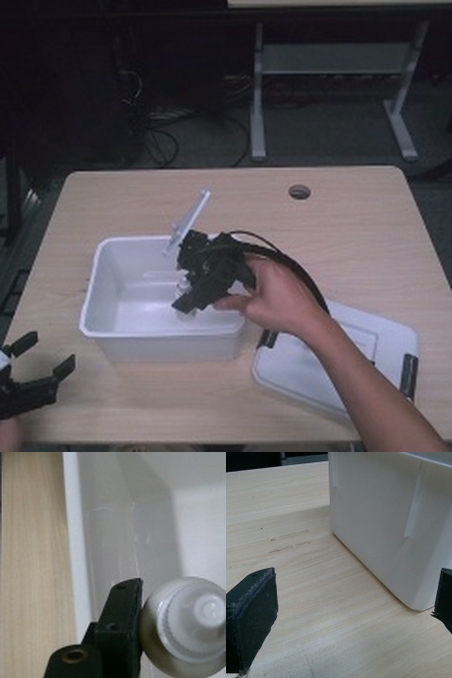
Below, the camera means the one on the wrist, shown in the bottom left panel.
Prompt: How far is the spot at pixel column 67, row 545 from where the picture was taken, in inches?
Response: 11.6 in

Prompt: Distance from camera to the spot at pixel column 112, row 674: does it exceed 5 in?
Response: no

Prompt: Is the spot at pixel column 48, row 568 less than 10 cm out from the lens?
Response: no

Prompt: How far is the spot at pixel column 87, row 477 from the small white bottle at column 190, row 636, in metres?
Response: 0.119 m

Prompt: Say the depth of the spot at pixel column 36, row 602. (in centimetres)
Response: 28.3 cm

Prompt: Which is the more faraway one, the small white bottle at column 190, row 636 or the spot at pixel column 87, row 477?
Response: the spot at pixel column 87, row 477

